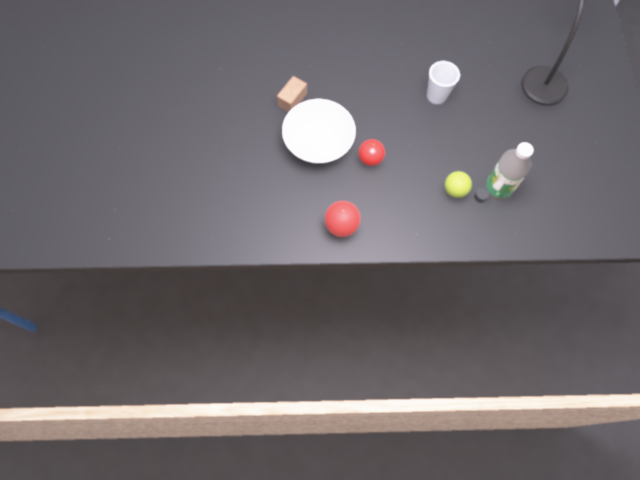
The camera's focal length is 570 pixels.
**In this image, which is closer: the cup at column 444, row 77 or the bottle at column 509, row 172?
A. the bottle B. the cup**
A.

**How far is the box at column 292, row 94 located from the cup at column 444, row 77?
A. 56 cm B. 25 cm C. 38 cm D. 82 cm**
C.

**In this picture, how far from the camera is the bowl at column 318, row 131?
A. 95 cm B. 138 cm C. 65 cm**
B.

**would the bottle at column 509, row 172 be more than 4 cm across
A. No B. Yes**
B.

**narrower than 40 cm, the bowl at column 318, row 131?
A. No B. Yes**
B.

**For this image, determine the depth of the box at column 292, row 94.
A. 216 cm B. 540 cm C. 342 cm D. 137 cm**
D.

